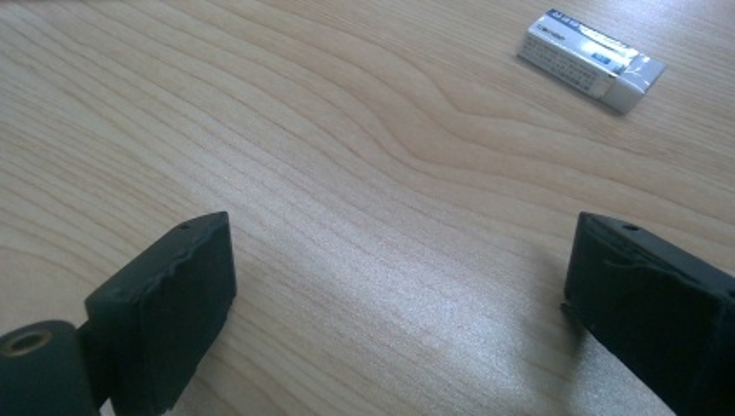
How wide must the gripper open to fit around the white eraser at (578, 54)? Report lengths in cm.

Approximately 1.9 centimetres.

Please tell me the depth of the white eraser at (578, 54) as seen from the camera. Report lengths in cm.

The depth is 12.5 centimetres.

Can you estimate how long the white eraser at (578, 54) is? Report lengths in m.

I make the white eraser at (578, 54) about 0.042 metres.

